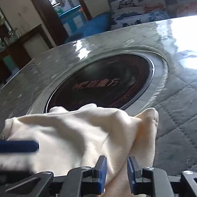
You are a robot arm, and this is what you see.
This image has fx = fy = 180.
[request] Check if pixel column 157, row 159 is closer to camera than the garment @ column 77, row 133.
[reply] yes
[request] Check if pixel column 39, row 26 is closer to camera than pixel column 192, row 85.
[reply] no
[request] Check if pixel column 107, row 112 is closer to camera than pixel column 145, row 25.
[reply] yes
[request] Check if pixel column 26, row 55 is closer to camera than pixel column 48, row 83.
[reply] no
